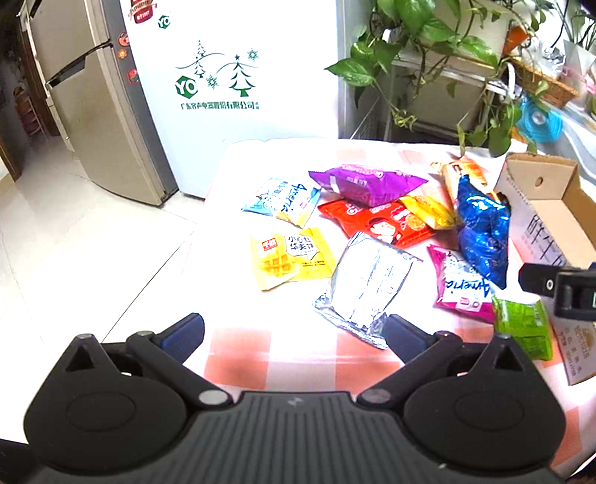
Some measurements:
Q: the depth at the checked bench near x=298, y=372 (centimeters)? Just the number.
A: 20.9
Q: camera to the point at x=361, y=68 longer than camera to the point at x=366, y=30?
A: no
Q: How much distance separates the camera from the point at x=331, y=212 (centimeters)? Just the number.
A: 29.6
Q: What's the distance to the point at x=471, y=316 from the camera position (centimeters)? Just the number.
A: 22.1
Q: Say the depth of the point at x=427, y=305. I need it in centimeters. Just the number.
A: 23.6
